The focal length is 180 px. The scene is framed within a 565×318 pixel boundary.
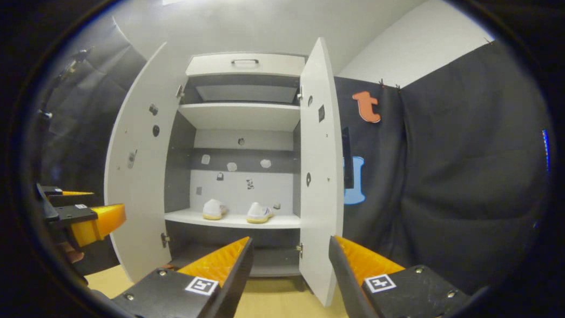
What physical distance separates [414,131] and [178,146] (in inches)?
53.11

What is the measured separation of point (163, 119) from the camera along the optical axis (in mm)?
456

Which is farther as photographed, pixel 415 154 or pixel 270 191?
pixel 415 154

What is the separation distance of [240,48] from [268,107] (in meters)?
1.761

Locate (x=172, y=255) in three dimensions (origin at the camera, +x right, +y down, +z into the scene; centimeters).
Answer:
(-40.5, 38.4, 43.5)

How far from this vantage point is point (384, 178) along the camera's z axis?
918 mm

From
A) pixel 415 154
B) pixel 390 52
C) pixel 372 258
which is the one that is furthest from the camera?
pixel 390 52

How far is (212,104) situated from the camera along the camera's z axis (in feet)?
1.913

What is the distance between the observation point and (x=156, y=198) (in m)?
0.422

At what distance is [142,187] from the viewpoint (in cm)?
35.3

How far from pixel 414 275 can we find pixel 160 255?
0.622 m

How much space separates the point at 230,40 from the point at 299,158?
189.8 cm

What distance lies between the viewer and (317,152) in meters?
0.398

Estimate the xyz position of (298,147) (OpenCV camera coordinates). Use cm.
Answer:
(6.6, -5.4, 69.6)

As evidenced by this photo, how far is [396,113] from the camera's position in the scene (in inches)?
39.58

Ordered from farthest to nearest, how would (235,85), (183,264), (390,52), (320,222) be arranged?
(390,52)
(235,85)
(183,264)
(320,222)

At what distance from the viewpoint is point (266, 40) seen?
156.6 centimetres

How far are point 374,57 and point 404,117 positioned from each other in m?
1.006

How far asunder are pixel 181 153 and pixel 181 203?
0.791 ft

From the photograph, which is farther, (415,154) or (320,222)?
(415,154)

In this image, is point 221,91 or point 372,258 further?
point 221,91

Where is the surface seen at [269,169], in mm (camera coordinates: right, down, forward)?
(-60, 56, 812)

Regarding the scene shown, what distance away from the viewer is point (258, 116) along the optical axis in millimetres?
684
